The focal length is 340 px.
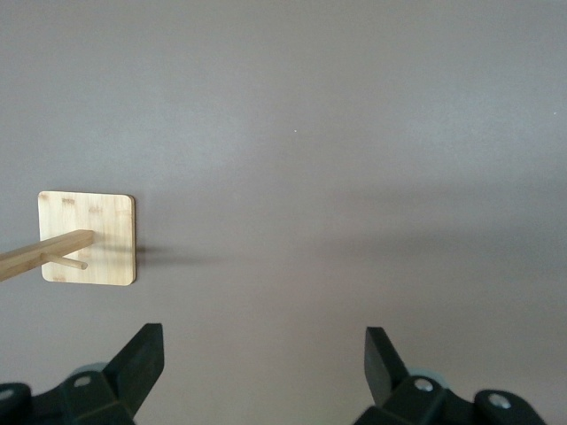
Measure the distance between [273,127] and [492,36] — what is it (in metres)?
0.384

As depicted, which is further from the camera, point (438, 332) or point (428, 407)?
point (438, 332)

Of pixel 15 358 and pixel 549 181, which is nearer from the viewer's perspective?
pixel 549 181

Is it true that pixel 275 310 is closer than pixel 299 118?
No

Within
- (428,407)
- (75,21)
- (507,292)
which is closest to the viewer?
(428,407)

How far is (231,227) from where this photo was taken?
0.597 m

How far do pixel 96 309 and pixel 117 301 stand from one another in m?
0.043

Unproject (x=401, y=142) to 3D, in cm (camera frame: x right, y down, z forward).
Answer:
(19.4, -12.5, 57.6)

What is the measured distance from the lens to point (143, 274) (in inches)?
24.01

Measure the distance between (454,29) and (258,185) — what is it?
0.408m

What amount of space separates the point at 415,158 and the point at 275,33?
1.014ft

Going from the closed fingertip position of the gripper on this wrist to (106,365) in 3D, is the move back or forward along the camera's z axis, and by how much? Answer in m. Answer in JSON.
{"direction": "back", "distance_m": 0.044}

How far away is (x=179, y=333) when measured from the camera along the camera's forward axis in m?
0.625

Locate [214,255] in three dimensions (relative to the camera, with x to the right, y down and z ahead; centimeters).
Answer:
(-12.6, 6.9, 60.4)

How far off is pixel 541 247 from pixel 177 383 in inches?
27.73

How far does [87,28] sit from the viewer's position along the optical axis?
55.2 centimetres

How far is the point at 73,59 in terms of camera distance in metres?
0.559

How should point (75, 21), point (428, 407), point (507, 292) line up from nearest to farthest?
1. point (428, 407)
2. point (75, 21)
3. point (507, 292)

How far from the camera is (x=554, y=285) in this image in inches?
23.97

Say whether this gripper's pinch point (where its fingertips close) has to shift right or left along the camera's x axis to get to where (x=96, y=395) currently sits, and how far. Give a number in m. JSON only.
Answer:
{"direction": "left", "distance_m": 0.046}

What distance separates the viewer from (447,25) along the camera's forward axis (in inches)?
21.65

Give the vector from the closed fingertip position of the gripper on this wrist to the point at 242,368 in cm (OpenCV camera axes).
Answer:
(-7.1, 22.1, 46.9)

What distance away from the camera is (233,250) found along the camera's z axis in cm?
60.2

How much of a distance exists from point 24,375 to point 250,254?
0.486 meters

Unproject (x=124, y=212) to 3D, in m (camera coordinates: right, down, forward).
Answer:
(-0.277, -0.006, 0.585)

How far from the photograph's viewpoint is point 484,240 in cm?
59.8

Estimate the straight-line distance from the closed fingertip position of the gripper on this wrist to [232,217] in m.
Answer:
0.442
